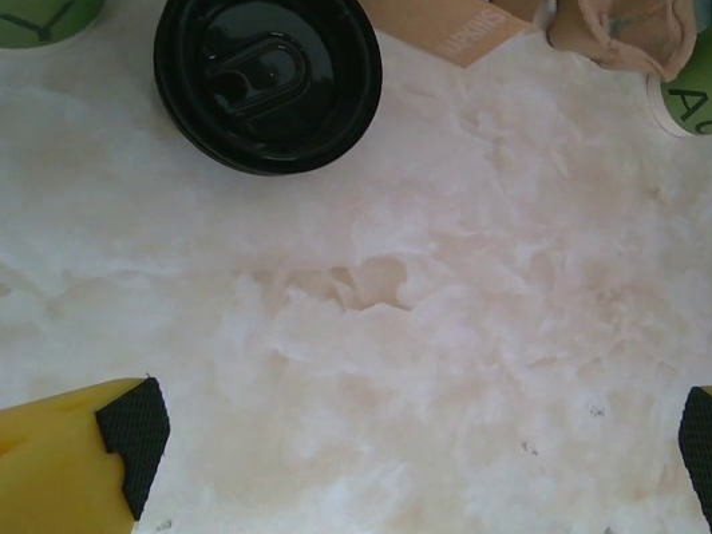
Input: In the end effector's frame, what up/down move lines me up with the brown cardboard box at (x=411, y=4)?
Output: up by 5.3 cm
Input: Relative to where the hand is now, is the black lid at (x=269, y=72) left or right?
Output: left
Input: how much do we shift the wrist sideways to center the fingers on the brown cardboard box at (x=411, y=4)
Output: left by 0.6 cm
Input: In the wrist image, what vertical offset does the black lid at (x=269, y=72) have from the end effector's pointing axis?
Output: up by 2.9 cm
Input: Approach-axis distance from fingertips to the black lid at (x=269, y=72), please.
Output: 15.8 cm
